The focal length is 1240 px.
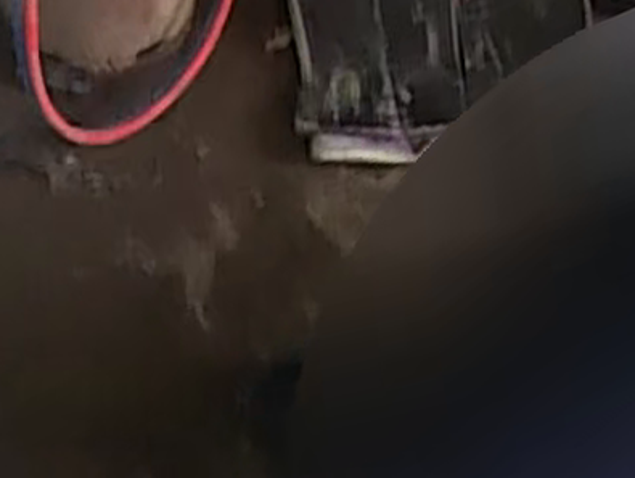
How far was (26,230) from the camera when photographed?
1.420m

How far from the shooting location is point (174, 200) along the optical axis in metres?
1.440

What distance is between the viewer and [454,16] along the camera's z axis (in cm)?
149.6

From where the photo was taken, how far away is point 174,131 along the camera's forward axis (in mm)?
1441

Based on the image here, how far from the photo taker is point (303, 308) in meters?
1.457

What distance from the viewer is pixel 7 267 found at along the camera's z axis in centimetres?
142.1

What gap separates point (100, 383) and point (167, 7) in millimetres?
443

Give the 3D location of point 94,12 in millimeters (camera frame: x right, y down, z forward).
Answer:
(-246, -249, 1346)

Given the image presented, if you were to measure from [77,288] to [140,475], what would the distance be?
226 millimetres

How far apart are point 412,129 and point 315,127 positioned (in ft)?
0.392

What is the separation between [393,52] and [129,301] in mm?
432

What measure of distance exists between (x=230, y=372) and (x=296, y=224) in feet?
0.626

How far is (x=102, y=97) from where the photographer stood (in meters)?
1.493

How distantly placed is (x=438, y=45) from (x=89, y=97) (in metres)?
0.424

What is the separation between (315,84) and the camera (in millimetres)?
1477

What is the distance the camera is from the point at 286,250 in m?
1.459

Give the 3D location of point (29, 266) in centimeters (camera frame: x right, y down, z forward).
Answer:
(-33.4, 3.2, 142.2)

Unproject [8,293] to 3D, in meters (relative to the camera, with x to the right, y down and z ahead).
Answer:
(-0.358, 0.063, 1.420)
